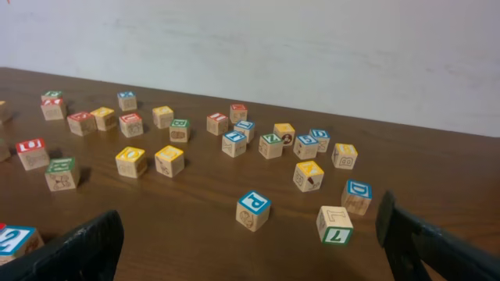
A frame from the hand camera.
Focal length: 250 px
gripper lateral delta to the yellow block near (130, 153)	left by 166 mm
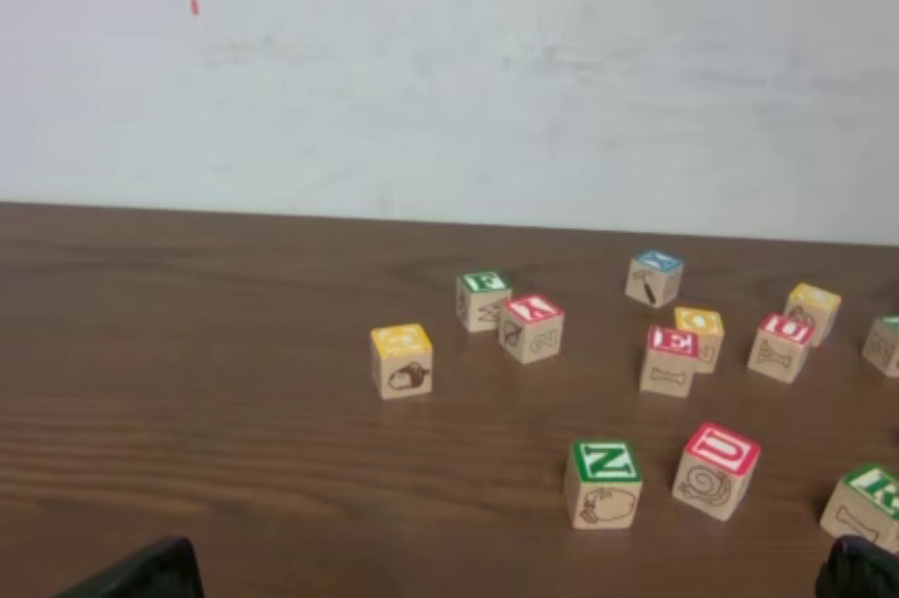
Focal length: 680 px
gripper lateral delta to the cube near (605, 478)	right by 45 mm
